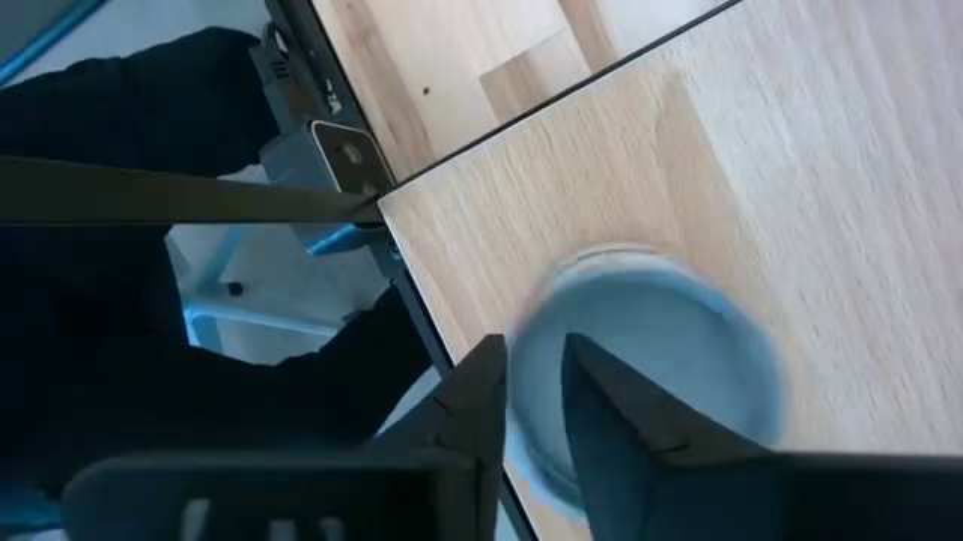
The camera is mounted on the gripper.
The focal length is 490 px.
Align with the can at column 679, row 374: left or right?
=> right
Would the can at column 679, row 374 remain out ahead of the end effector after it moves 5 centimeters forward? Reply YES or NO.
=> NO
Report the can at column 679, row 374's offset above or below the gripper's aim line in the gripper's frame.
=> 2.3 centimeters down
